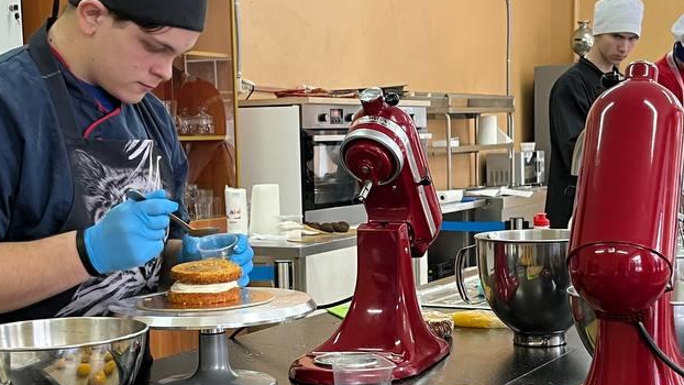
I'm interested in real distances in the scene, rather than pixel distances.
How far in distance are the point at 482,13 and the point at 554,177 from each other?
4.25 meters

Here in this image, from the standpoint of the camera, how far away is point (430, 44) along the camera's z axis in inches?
294

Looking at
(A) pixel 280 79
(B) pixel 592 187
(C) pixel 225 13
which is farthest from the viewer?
(A) pixel 280 79

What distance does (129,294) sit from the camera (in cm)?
189

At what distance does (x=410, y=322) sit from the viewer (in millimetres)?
1690

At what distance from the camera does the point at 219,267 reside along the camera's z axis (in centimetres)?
168

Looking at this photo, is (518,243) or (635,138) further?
(518,243)

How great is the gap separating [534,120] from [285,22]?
365 cm

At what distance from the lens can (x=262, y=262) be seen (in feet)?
14.6

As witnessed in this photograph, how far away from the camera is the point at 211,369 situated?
1.55m

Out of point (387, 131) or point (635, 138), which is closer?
point (635, 138)

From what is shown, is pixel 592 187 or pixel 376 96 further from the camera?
pixel 376 96

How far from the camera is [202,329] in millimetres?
1513

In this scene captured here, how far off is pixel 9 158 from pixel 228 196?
9.07 ft

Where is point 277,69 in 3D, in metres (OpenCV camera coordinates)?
(-0.35, -0.67, 5.83)

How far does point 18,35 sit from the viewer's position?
405cm

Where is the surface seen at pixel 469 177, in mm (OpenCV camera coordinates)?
(972, -112, 8021)

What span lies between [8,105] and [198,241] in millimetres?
393

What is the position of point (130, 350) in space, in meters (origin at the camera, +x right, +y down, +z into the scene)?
(-0.24, 0.18, 1.22)

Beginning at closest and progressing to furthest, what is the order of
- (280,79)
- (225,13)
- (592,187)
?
(592,187) → (225,13) → (280,79)

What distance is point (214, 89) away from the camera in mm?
4888

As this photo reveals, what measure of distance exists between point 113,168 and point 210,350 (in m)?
0.46

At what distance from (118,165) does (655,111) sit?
1016 millimetres
